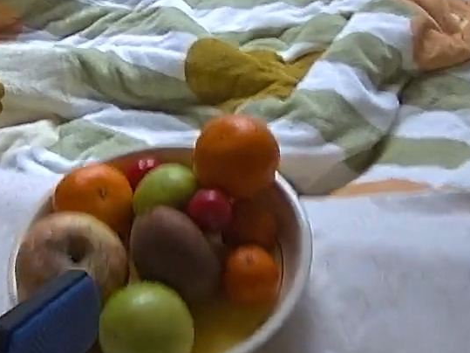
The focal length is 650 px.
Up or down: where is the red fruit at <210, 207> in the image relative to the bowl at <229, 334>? Up.
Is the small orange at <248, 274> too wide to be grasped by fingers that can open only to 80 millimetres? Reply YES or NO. NO.
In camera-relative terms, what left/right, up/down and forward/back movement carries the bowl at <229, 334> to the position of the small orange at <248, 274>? Right by 12 millimetres, up by 36 millimetres, forward by 8 millimetres.
